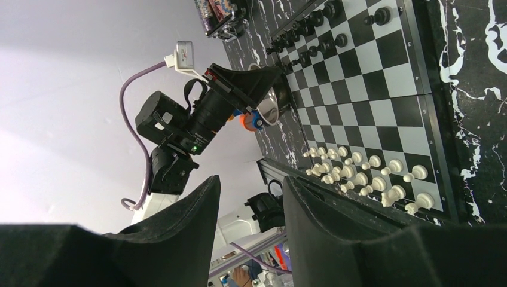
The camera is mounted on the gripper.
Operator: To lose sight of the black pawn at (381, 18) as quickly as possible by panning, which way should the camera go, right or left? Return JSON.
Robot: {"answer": "left"}
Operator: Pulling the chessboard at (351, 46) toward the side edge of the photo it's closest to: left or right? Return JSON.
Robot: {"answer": "right"}
